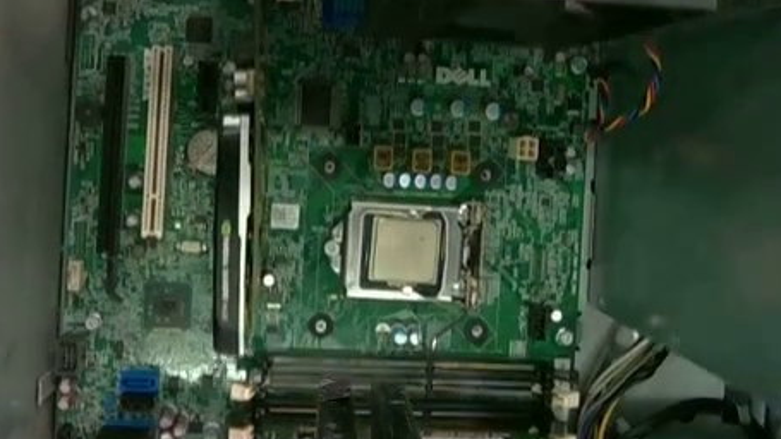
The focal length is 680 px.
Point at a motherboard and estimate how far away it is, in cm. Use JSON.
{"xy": [309, 201], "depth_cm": 31.8}
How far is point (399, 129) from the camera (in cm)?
32.0
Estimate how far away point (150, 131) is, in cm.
29.9
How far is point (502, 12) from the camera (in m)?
0.207
